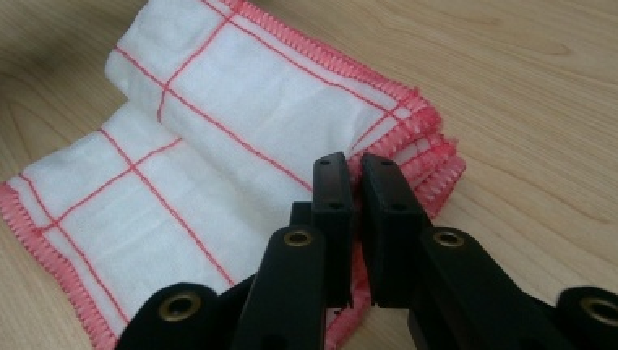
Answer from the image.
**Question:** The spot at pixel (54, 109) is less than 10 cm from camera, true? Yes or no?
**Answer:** no

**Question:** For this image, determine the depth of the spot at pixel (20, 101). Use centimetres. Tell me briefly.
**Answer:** Somewhere near 19.0 cm.

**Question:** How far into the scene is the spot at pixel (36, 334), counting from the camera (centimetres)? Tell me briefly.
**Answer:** Roughly 12.5 cm.

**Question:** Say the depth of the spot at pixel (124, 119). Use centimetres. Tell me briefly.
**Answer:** Maybe 15.3 cm.

